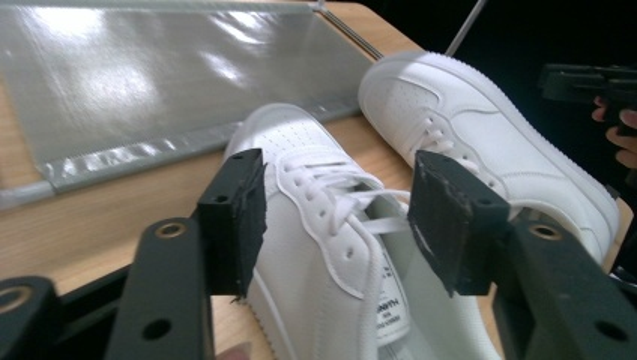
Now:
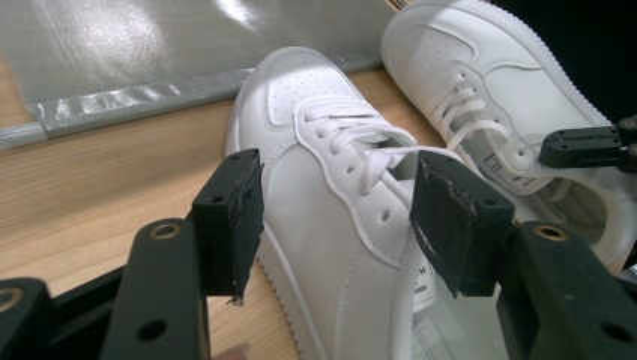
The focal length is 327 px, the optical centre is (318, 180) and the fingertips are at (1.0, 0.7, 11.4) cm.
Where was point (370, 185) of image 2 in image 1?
[337, 226]
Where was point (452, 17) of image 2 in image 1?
[418, 70]
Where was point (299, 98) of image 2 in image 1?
[280, 150]
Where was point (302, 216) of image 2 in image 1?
[282, 256]
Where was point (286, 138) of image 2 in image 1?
[268, 187]
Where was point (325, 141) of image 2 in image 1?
[302, 189]
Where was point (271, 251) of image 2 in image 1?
[257, 290]
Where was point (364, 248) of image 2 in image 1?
[333, 282]
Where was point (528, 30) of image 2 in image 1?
[484, 79]
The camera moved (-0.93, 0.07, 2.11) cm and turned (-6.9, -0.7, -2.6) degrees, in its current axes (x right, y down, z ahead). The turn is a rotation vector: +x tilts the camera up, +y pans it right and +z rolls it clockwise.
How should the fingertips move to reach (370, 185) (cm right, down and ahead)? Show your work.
Match in image 1: (337, 226)
Lens distortion: small
Without the rotation = (337, 226) rotated by (6.9, 0.7, 2.6) degrees = (340, 187)
Shift in x = 340 - 370 = -30 px
Pixels from centre = 340 - 318 = 22 px
Depth = (focal length · move right - pixels from centre · move ahead) / shift = (327 · (-0.93) - 22 · 2.11) / (-30) = (-304.11 - 46.42) / (-30) = -350.53 / (-30) = 11.7 cm
Right of the camera = (x - centre x) · depth / focal length = (370 - 318) · 11.7 / 327 = 1.9 cm
Down from the camera = (y - centre y) · depth / focal length = (185 - 180) · 11.7 / 327 = 0.2 cm
From the fingertips = (right, down, depth) - fingertips = (1.9, 0.2, 11.7) - (1.0, 0.7, 11.4) = (0.9, -0.5, 0.3) cm
Between the fingers? maybe
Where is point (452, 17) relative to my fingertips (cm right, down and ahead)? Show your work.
Match in image 1: (418, 70)
Lens distortion: small, but there's too little parallax to triangulate reliably
Depth ≈ 27.7 cm
Right of the camera ≈ 11.5 cm
Down from the camera ≈ -14.0 cm
From the fingertips = (right, down, depth) - fingertips = (11.5, -14.0, 27.7) - (1.0, 0.7, 11.4) = (10.5, -14.7, 16.3) cm
Between the fingers? no
